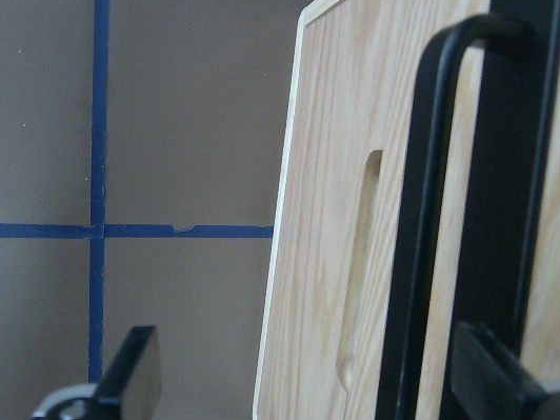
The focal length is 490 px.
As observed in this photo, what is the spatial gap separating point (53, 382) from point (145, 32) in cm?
26.5

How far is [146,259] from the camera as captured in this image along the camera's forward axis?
14.51 inches

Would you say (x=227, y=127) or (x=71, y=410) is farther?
(x=227, y=127)

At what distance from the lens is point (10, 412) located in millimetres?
353

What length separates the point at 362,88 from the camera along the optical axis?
26.4cm

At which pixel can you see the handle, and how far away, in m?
[419, 234], 0.140 m

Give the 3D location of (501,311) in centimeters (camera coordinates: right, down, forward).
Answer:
(6.6, 3.0, 14.8)

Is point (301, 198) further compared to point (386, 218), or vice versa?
point (301, 198)

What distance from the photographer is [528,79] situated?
0.147 meters

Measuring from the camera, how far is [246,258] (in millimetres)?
391

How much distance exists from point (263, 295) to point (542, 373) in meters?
0.276

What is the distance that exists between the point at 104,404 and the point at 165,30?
0.305 m

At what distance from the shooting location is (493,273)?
0.502 ft

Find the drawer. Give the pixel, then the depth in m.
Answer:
(460, 212), 0.172 m

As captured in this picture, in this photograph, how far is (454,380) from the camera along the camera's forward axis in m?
0.144

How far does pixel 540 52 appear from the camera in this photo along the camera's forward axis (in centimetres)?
14.4

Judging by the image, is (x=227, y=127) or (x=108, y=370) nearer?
(x=108, y=370)

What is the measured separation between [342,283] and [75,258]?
0.202m

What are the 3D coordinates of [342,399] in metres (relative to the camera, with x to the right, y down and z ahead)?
(0.033, 0.099, 0.256)
